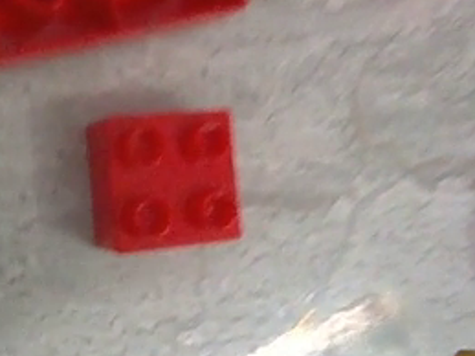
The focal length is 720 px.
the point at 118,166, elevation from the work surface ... 1.8 cm
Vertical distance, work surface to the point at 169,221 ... 2.2 cm
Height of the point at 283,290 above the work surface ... 0.0 cm
